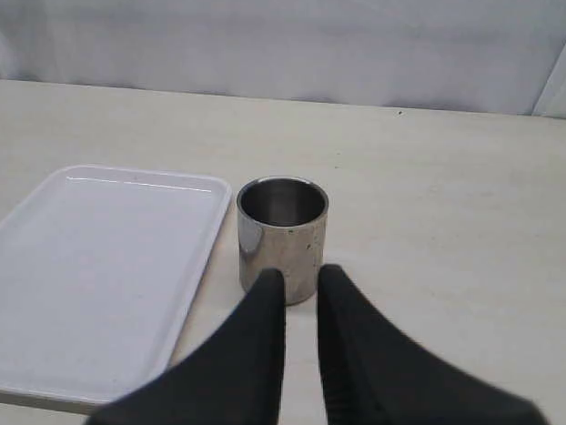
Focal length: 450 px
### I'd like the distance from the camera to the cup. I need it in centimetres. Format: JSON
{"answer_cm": 32.1}

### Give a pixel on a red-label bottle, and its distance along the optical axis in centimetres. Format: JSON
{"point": null, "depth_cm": null}

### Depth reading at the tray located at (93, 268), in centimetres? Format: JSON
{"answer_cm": 37.7}

